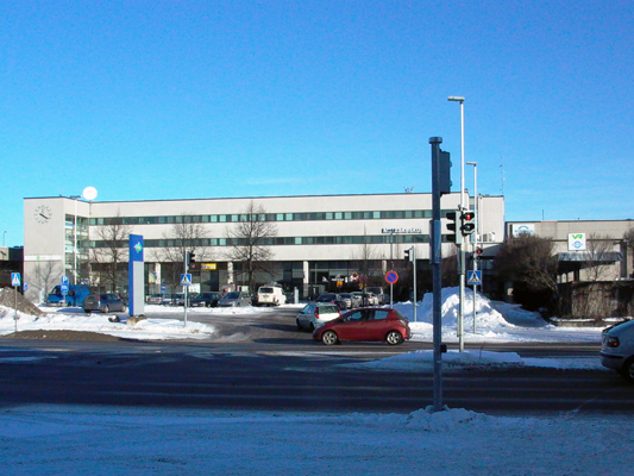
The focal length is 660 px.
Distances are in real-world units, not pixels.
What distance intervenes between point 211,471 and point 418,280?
67325 millimetres

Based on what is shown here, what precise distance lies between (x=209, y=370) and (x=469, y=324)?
20251 mm

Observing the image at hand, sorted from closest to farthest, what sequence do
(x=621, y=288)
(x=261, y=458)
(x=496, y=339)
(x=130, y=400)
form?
(x=261, y=458), (x=130, y=400), (x=496, y=339), (x=621, y=288)

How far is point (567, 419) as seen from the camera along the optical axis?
32.5ft

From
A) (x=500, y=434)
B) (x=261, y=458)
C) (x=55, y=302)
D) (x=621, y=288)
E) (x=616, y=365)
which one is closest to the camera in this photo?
(x=261, y=458)

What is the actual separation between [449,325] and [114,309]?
96.8ft

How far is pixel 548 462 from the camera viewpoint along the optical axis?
6945mm

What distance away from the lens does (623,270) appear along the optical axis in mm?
51528

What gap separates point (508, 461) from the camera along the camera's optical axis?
6.94m

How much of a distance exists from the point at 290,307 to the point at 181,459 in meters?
57.5

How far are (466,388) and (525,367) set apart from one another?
13.1ft

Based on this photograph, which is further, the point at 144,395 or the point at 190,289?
the point at 190,289

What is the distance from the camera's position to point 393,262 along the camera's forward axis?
71.9m

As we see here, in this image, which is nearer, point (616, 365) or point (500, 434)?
point (500, 434)

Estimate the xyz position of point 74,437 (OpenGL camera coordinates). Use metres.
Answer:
(-3.06, -2.51, -8.29)

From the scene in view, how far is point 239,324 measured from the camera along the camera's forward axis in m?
40.0

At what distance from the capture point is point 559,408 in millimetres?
11088

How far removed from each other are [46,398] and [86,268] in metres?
68.1

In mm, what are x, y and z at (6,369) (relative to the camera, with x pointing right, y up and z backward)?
(-8026, -3399, -16980)

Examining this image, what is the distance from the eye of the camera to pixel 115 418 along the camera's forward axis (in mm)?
10090

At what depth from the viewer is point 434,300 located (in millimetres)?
9190

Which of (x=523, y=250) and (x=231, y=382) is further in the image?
(x=523, y=250)

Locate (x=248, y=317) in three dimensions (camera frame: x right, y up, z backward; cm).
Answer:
(-497, -570, -4738)
